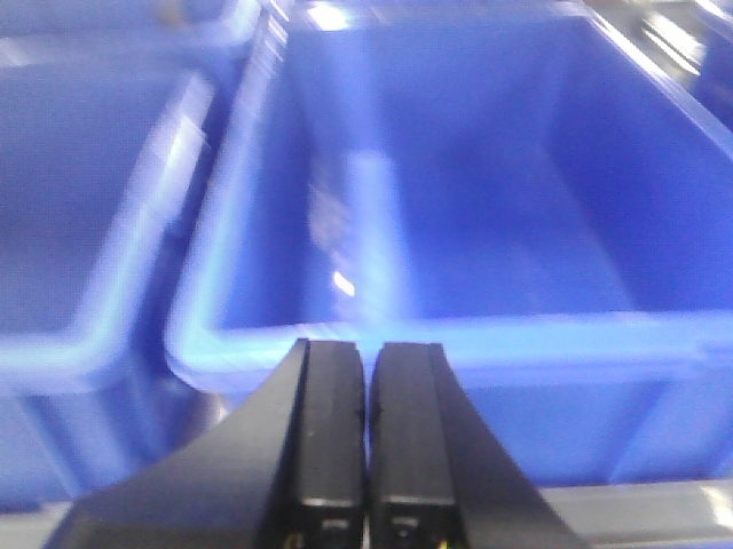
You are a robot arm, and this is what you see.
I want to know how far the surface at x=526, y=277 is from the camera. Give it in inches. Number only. 21
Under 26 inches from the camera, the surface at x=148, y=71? yes
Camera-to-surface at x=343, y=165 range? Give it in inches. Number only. 27
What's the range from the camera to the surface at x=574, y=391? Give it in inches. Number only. 11
